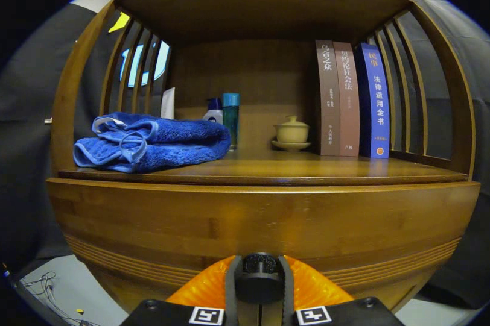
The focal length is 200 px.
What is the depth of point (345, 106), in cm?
30.8
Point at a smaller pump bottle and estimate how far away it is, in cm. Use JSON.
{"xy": [213, 113], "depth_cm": 41.1}
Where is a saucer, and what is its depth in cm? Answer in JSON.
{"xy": [291, 146], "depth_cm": 39.2}
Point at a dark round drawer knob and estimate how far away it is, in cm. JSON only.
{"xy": [259, 277], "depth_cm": 10.5}
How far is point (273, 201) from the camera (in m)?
0.131
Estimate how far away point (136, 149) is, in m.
0.142
